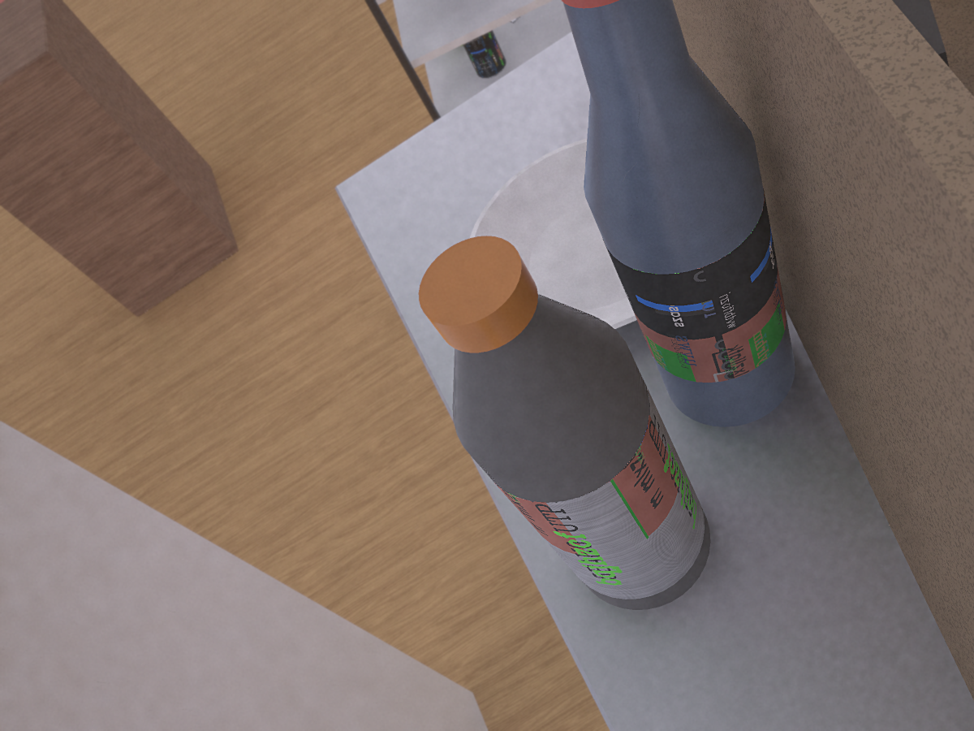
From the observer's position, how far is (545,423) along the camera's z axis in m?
0.238

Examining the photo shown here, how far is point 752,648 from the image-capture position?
324 millimetres

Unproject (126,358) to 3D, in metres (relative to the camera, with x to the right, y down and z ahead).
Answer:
(-0.953, -0.018, 2.180)

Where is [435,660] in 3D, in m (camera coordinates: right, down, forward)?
(-0.087, 0.497, 1.392)

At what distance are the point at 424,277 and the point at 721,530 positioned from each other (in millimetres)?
197

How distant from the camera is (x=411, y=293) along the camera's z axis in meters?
0.507

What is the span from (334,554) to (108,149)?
1.098 m

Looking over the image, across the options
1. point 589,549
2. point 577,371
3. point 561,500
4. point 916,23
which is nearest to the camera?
point 577,371

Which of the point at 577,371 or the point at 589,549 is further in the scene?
the point at 589,549

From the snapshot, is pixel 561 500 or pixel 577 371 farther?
pixel 561 500

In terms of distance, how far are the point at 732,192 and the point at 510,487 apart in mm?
120

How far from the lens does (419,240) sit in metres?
0.531

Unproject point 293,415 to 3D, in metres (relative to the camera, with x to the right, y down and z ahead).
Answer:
(-0.429, 0.111, 1.830)

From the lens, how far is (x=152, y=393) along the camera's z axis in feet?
6.762

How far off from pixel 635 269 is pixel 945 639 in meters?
0.175

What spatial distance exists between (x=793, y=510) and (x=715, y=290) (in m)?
0.110

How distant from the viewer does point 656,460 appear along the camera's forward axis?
27.6cm

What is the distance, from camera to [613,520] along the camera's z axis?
0.277m

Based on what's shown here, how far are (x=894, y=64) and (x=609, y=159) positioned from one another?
0.111 m

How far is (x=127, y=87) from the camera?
2171mm

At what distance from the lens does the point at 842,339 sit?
0.939 ft

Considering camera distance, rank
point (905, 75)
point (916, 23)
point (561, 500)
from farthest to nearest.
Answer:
point (916, 23) → point (561, 500) → point (905, 75)
